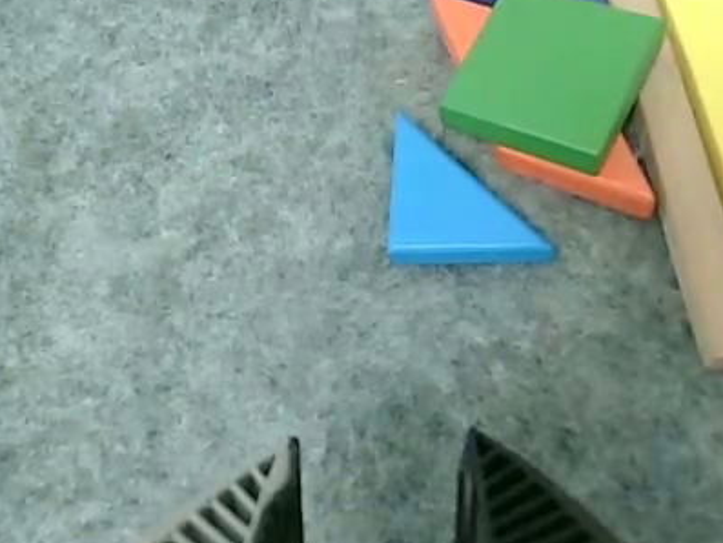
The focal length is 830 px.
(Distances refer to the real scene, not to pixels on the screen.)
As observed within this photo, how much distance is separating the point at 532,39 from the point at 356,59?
0.125 ft

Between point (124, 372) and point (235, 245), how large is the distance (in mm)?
34

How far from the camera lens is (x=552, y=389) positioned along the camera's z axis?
150 millimetres

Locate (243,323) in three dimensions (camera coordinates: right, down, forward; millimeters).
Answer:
(-23, 10, 163)

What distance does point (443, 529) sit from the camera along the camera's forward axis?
5.61 inches

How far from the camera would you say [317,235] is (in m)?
0.17

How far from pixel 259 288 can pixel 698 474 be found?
8.8 centimetres

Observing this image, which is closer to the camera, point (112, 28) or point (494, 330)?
point (494, 330)

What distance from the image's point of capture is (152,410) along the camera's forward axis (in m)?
0.16

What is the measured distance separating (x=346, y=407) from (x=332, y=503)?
0.02 meters

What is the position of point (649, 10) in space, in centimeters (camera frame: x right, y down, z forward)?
(5.9, -5.3, 17.2)

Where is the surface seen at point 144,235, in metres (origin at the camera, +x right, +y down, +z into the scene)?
(-0.045, -0.007, 0.174)

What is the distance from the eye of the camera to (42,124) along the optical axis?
0.618 ft

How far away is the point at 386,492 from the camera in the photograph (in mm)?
146

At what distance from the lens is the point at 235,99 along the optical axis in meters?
0.18

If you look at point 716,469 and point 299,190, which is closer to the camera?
point 716,469

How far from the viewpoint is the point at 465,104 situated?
16.5 centimetres

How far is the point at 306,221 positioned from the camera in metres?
0.17

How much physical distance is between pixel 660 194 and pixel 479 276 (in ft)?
0.12

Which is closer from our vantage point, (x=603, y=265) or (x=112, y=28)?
(x=603, y=265)

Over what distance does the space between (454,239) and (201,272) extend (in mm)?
52
